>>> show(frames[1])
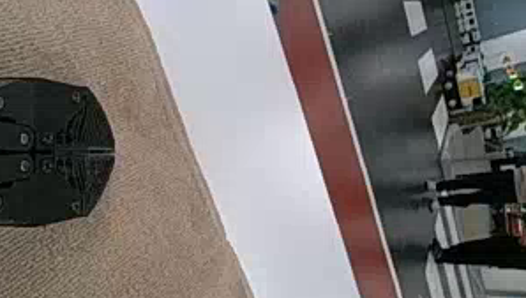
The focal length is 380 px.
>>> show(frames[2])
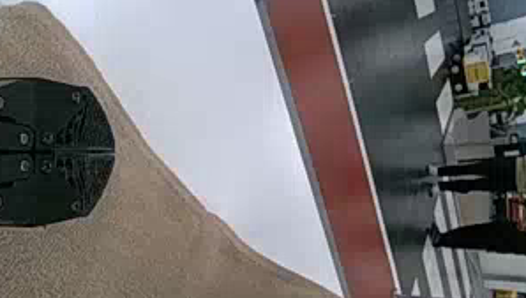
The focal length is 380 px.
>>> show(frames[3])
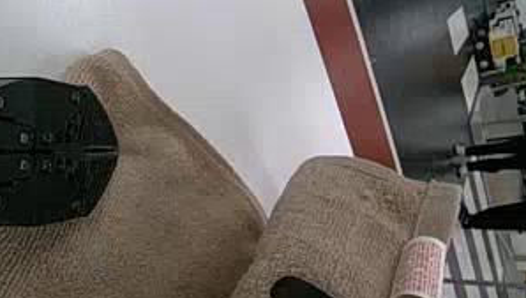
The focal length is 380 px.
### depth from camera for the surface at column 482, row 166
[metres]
~4.67 m

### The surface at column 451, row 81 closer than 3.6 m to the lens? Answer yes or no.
no

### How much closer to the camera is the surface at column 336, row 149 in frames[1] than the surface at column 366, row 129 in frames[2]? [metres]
0.57 m

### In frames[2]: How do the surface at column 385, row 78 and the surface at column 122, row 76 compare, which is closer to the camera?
the surface at column 122, row 76

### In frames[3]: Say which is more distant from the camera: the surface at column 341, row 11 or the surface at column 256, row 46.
the surface at column 341, row 11

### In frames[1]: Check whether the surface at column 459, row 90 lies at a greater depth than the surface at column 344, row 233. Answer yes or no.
yes

